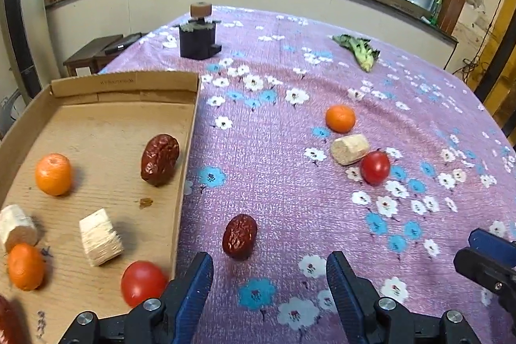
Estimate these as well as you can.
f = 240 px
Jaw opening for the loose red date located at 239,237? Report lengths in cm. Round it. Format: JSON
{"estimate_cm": 2}
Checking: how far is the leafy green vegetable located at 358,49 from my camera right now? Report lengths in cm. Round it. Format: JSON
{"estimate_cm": 42}
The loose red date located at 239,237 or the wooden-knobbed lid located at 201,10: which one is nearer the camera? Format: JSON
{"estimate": "loose red date"}
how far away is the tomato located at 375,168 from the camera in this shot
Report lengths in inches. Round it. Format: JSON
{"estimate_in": 8}
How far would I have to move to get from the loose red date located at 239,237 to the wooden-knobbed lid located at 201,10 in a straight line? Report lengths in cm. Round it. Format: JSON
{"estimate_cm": 33}
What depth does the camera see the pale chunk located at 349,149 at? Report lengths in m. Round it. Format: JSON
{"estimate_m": 0.21}
